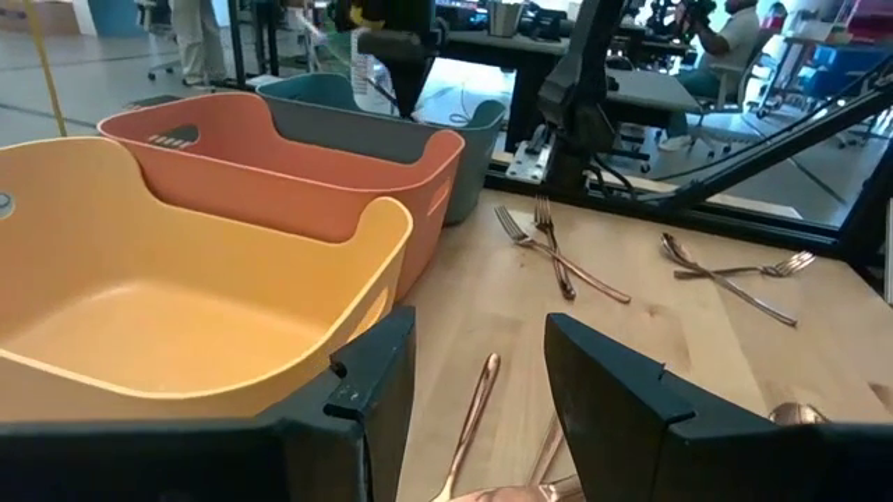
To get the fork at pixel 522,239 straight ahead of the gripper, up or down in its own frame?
down
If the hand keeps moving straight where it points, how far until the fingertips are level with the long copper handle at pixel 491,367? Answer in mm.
188
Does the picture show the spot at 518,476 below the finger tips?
Yes
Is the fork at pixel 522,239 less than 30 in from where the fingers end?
Yes
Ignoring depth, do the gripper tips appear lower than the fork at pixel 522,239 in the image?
Yes
